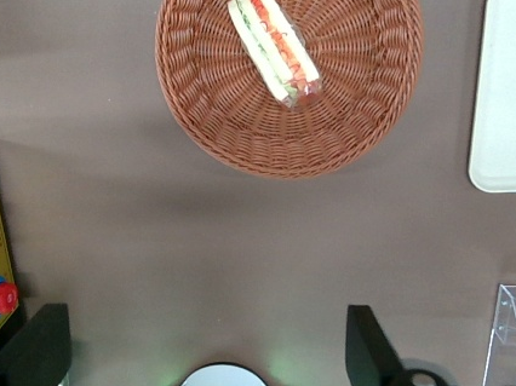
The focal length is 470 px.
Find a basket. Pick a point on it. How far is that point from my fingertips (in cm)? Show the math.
Where the fingertips would meet: at (211, 311), depth ≈ 16.3 cm
Basket: at (371, 46), depth ≈ 54.7 cm
Forward = object depth - fingertip depth = 54.7 - 16.3 = 38.4 cm
Right of the fingertips ≈ 15.7 cm
Down from the fingertips ≈ -18.6 cm
Distance = sqrt(forward^2 + right^2 + down^2) = sqrt(38.4^2 + 15.7^2 + (-18.6)^2) = 45.5 cm
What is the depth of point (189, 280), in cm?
68.1
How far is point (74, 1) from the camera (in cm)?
56.3
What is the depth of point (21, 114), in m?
0.612
